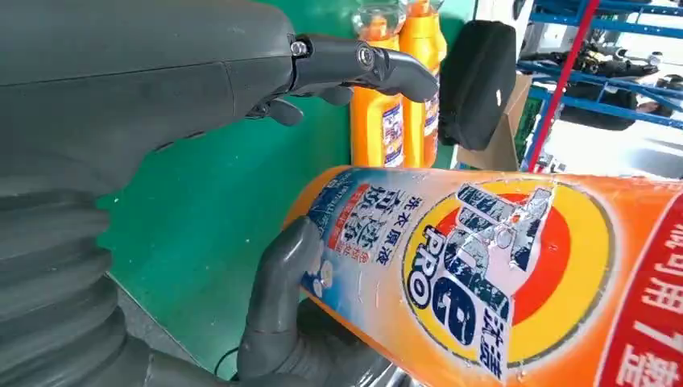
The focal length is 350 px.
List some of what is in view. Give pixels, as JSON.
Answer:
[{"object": "black bag", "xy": [474, 80]}]

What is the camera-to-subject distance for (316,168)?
0.478 metres

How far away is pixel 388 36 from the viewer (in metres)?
0.407
